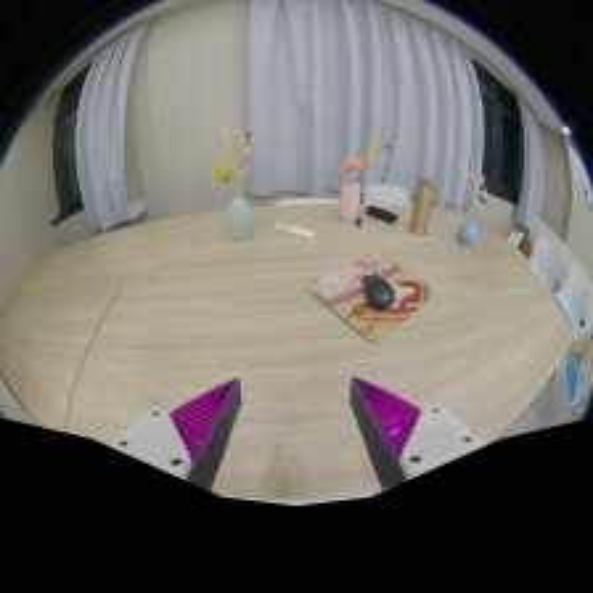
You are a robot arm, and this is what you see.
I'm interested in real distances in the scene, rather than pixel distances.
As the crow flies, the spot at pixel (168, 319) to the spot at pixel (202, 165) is 106.6 cm.
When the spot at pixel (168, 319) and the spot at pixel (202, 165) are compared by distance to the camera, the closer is the spot at pixel (168, 319).
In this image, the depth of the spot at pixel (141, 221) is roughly 121.0 cm.
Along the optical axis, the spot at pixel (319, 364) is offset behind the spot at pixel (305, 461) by 11.9 cm.
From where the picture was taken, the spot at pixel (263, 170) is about 112.1 cm away.
